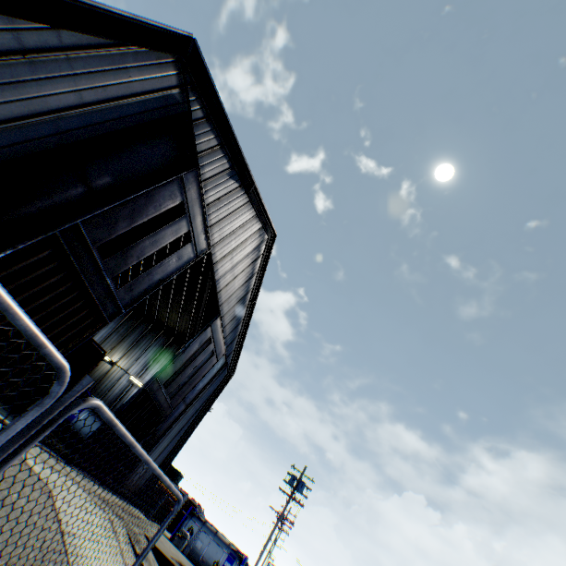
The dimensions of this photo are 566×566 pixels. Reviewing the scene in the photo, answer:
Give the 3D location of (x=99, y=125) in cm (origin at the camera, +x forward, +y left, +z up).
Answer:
(902, 569, 484)

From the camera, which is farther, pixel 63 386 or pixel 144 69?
pixel 144 69

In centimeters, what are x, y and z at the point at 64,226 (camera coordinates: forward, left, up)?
(916, 685, 175)

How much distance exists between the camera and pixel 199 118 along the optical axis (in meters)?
12.1

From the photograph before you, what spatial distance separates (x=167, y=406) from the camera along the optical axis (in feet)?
62.8

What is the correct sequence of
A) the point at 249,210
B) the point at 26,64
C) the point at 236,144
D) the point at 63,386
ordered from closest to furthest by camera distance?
the point at 63,386 → the point at 26,64 → the point at 236,144 → the point at 249,210

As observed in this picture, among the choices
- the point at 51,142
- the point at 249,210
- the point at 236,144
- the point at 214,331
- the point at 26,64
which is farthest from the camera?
the point at 214,331

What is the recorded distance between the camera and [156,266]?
43.4 feet

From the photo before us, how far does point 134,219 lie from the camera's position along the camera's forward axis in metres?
11.3

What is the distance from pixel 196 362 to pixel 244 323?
558 cm

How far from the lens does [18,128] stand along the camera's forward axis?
7.47 meters

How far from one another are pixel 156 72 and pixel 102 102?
2239mm

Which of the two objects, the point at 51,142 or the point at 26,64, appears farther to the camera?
the point at 51,142

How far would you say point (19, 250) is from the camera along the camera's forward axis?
851 cm

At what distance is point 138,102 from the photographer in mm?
9713

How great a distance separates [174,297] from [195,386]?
9.87 meters

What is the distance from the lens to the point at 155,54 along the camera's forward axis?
9.56 metres

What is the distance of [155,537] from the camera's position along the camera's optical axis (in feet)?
13.6

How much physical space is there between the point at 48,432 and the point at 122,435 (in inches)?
30.0

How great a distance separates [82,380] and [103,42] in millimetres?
10401

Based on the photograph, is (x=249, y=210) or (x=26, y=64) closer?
(x=26, y=64)

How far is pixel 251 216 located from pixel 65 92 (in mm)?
11326

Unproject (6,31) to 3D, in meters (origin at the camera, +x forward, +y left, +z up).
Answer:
(6.61, 6.28, 5.66)
